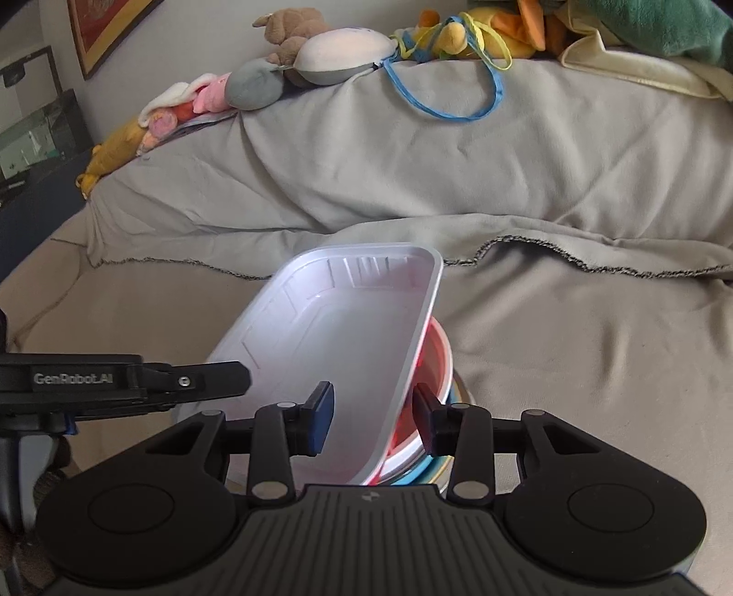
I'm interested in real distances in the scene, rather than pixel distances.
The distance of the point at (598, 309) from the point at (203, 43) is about 113 cm.
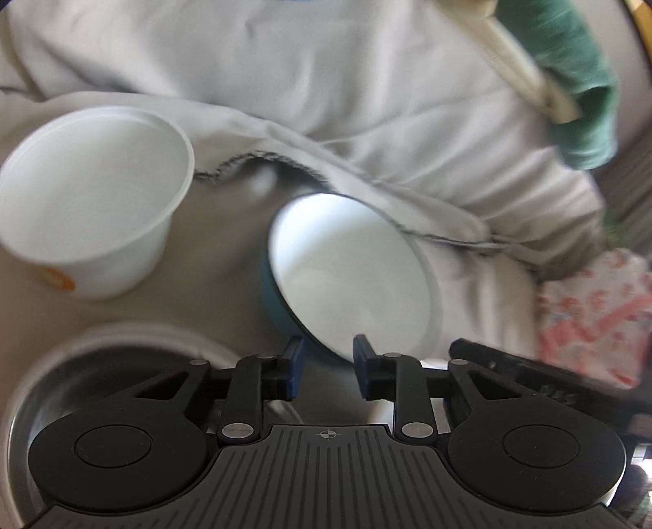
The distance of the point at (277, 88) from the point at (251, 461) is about 37 cm.
